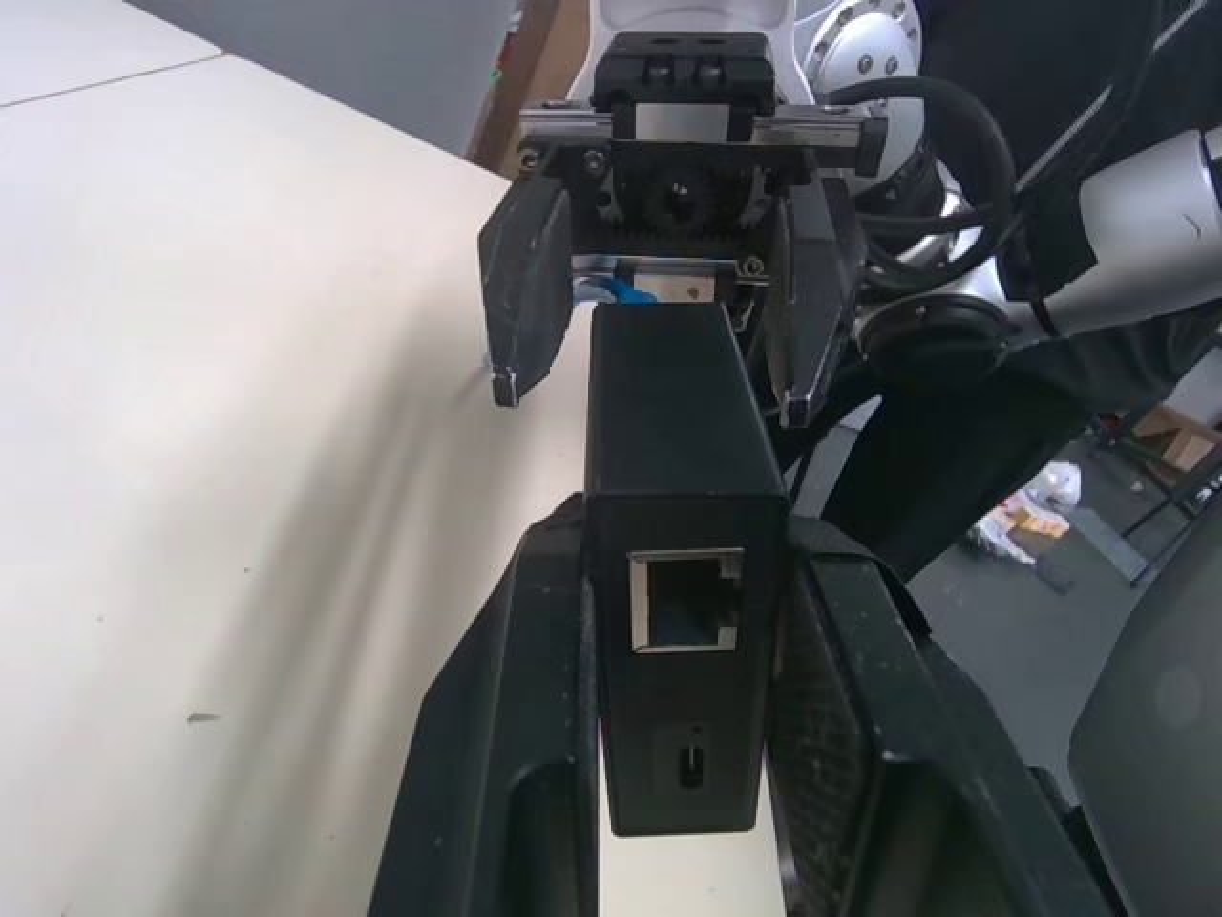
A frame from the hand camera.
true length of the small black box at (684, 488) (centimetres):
7
